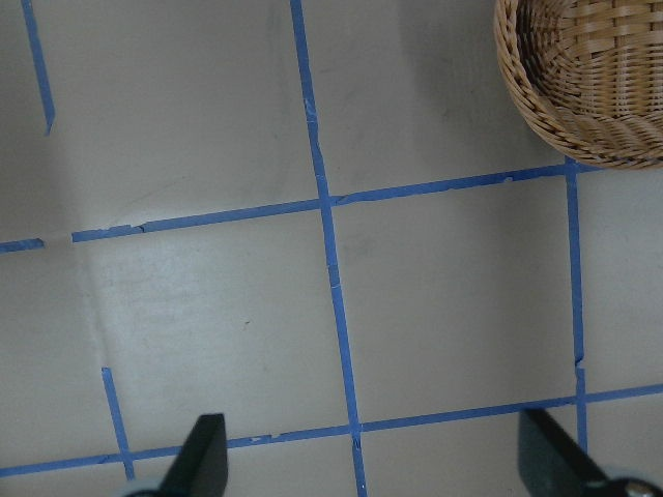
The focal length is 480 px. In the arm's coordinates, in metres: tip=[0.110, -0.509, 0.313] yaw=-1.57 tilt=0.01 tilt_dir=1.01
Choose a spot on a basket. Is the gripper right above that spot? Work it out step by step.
Basket: pixel (581, 62)
Where the gripper would land: (348, 273)
Gap right in the image ~ 0.209 m
Gap up in the image ~ 0.189 m
Image right, in the arm's axes = (cos(yaw), sin(yaw)) = (cos(-1.57), sin(-1.57)) = (0.001, -1.000)
Image up, in the arm's axes = (-sin(yaw), cos(yaw)) = (1.000, 0.001)
Move = gap right * image right + gap up * image up = 0.209 * (0.001, -1.000) + 0.189 * (1.000, 0.001) = (0.189, -0.209) m
Goal = tip + move = (0.110, -0.509) + (0.189, -0.209) = (0.299, -0.718) m
Distance to move = sqrt(0.189**2 + (-0.209)**2) = 0.282 m
Lined up (within 0.02 m)? 0.282 >= 0.02, so no
